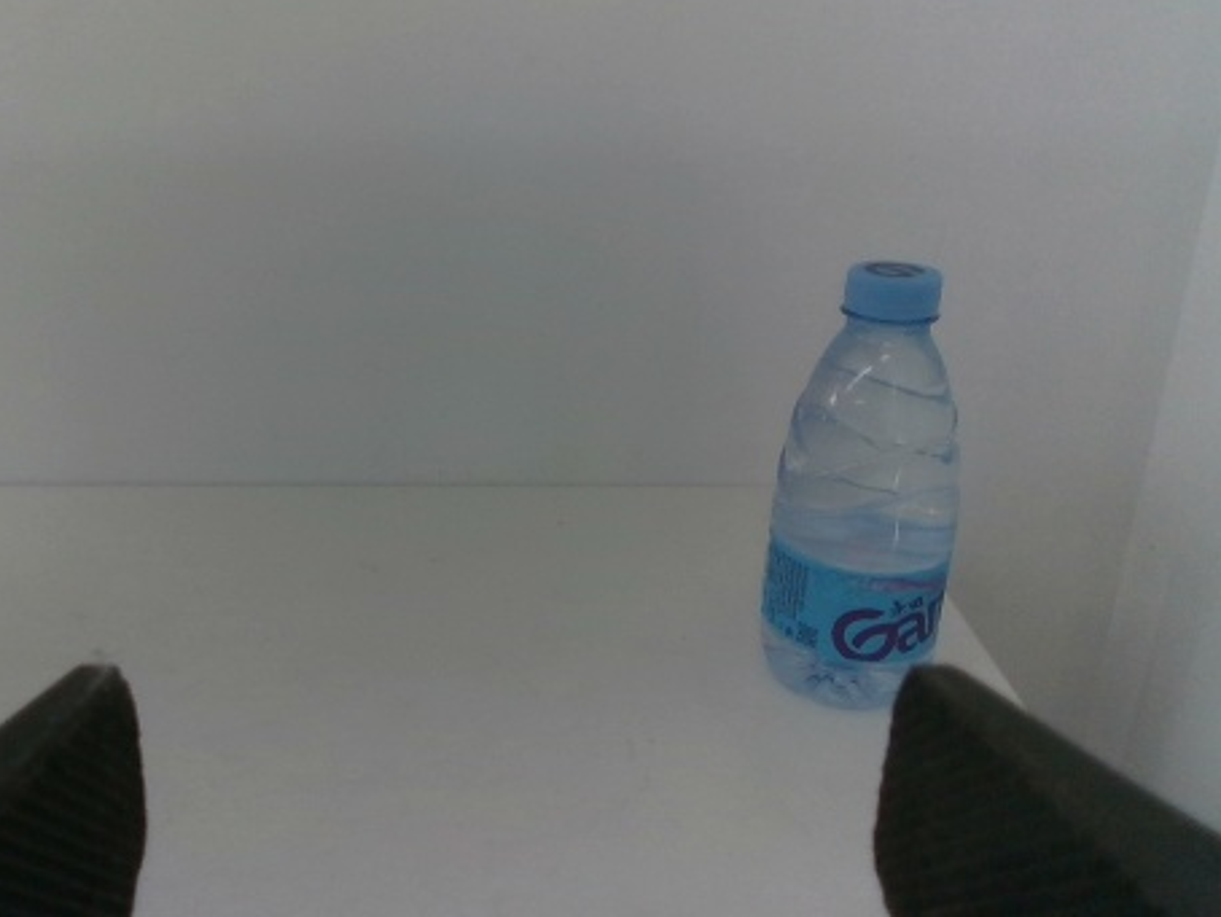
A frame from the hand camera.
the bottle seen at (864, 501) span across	6.3 centimetres.
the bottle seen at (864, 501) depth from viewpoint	43.7 centimetres.
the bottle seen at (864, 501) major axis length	16.6 centimetres.
